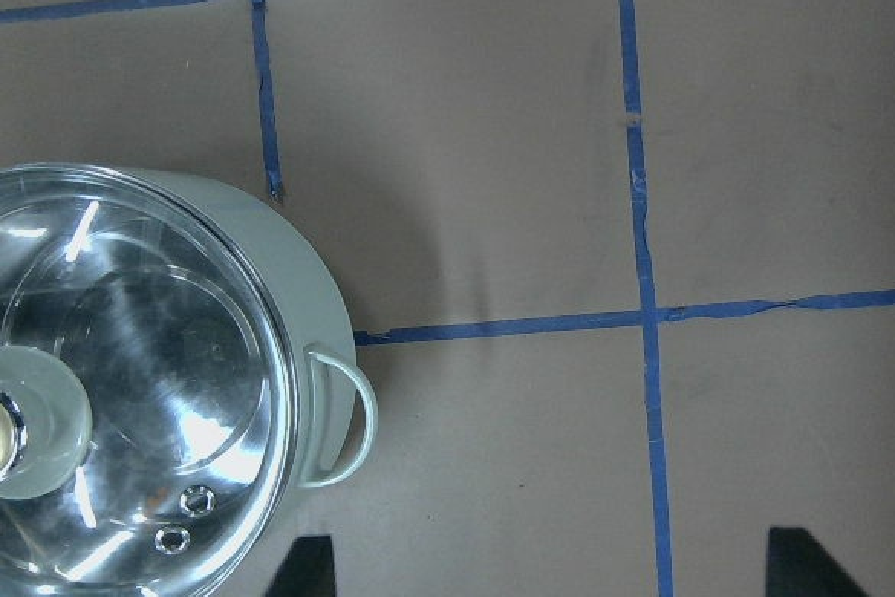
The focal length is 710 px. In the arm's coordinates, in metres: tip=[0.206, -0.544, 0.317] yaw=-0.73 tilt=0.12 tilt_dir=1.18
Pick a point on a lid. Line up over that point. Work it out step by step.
Lid: at (138, 320)
Where the gripper would land: (532, 377)
Error right in the image ≈ -0.249 m
Error up in the image ≈ 0.046 m
Image right, in the arm's axes = (cos(yaw), sin(yaw)) = (cos(-0.73), sin(-0.73)) = (0.745, -0.667)
Image up, in the arm's axes = (-sin(yaw), cos(yaw)) = (0.667, 0.745)
Move = error right · image right + error up · image up = -0.249 · (0.745, -0.667) + 0.046 · (0.667, 0.745) = (-0.155, 0.200) m
Goal = tip + move = (0.206, -0.544) + (-0.155, 0.200) = (0.051, -0.344) m
Distance to move = √((-0.155)² + 0.200²) = 0.253 m
Lined up already (within 0.02 m)? 0.253 ≥ 0.02, so no
